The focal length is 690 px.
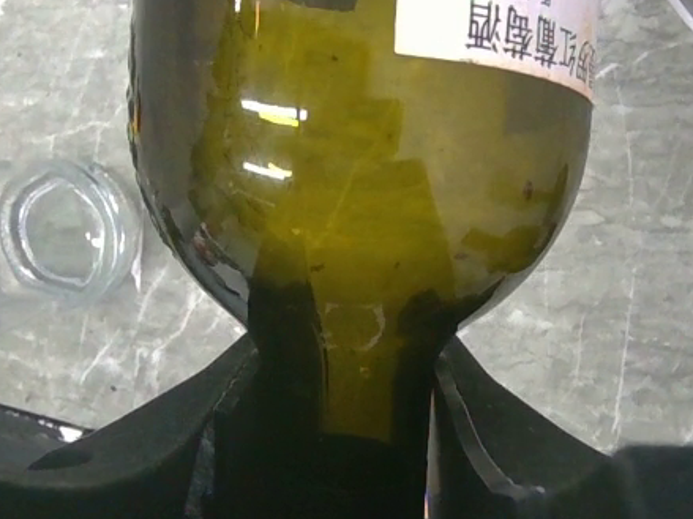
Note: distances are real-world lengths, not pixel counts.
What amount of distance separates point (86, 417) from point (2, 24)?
0.838 feet

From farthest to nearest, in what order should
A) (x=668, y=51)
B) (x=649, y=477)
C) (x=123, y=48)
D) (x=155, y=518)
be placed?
(x=123, y=48)
(x=668, y=51)
(x=155, y=518)
(x=649, y=477)

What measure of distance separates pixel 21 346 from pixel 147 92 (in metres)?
0.416

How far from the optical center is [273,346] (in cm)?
11.0

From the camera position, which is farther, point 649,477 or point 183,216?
point 183,216

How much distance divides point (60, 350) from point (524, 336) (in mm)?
299

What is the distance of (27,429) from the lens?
47.9 centimetres

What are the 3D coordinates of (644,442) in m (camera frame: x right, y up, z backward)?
(0.157, -0.096, -0.354)

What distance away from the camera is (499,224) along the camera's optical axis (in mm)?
101

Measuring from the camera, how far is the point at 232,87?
3.75 inches

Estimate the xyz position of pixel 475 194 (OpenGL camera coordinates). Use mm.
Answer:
(19, 9, -98)

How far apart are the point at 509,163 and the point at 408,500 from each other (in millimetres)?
60

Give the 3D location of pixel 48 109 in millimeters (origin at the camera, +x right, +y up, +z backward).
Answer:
(-184, 93, -428)

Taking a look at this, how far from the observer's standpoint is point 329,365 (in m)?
0.108

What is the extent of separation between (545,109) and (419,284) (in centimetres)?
3.2

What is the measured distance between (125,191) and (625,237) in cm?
28.9

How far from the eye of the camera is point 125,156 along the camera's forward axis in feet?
1.371

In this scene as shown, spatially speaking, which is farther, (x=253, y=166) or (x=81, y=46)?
(x=81, y=46)

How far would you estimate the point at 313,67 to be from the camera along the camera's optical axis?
92 millimetres

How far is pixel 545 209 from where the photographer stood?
0.347ft

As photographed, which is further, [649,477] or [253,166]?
[253,166]

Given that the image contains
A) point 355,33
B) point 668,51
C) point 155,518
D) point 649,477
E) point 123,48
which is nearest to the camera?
point 649,477

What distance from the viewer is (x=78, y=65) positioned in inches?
16.40
